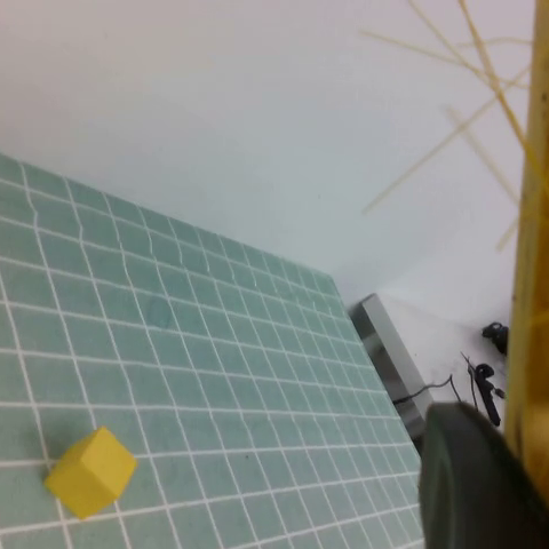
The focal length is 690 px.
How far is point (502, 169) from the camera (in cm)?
93.3
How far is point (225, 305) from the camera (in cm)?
76.9
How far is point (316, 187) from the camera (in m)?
0.81
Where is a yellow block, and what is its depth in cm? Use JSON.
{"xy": [93, 474], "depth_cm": 43.3}
